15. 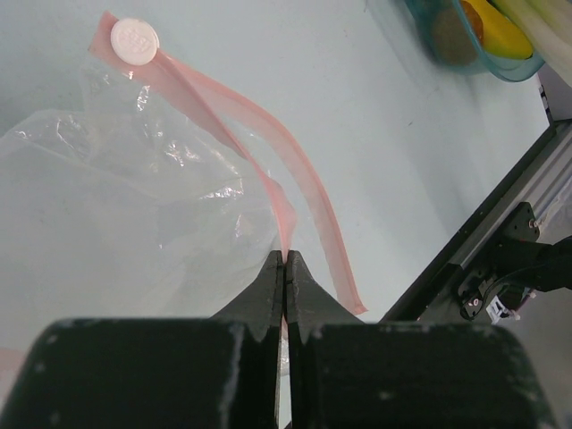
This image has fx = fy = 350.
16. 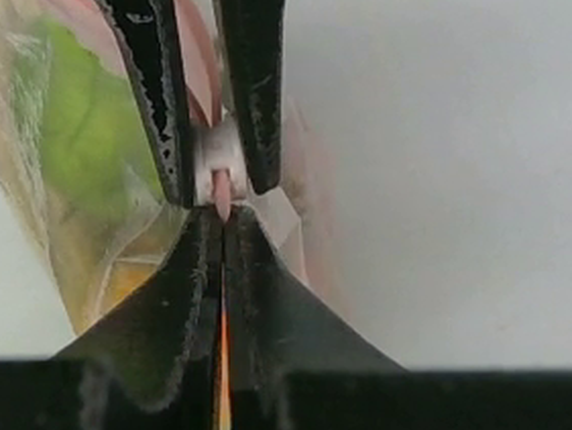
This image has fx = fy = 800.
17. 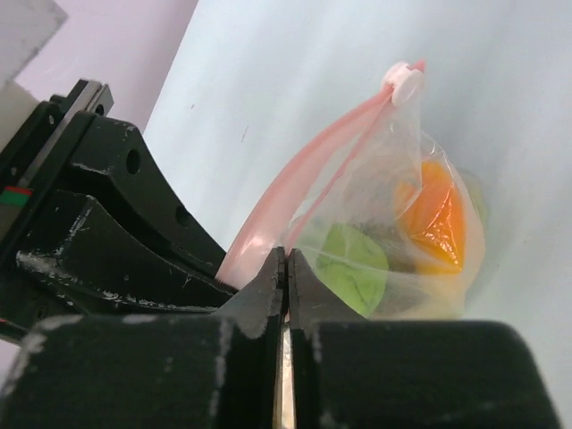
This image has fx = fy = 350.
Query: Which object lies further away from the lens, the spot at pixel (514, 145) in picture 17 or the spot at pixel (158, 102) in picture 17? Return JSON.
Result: {"answer": "spot at pixel (158, 102) in picture 17"}
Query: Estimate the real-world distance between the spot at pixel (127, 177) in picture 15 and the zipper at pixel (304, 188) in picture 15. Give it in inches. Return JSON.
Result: {"answer_in": 6.4}
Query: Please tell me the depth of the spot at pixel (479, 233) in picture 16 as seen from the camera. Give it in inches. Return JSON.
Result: {"answer_in": 18.8}
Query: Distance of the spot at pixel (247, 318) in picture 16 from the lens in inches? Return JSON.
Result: {"answer_in": 3.7}
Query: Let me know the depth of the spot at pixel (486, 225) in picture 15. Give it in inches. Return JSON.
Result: {"answer_in": 19.7}
